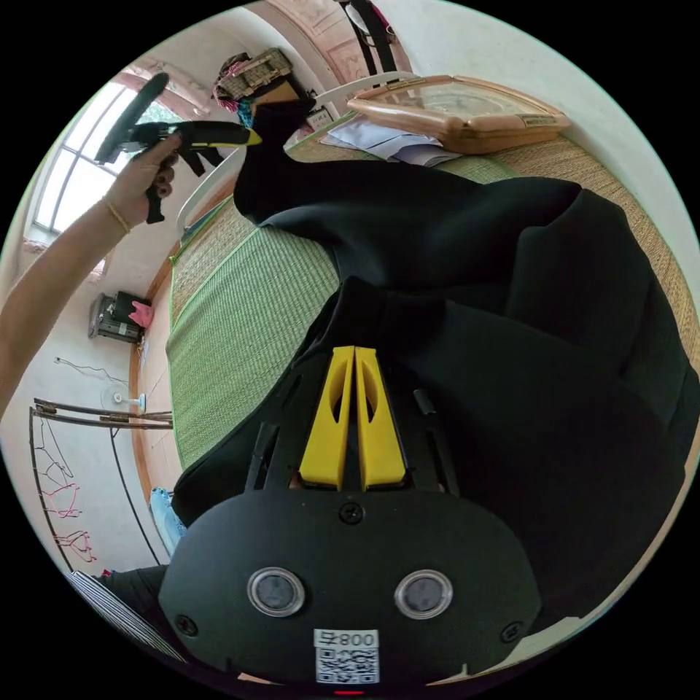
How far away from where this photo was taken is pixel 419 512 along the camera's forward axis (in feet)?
0.147

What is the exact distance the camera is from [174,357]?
370 millimetres

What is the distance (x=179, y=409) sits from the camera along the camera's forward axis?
13.12 inches

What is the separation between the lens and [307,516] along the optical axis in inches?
1.73

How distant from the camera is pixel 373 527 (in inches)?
1.66

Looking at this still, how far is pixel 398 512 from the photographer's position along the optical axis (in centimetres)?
4.5

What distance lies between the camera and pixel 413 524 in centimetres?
4.2

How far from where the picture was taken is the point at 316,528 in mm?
41

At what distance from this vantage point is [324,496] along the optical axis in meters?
0.049
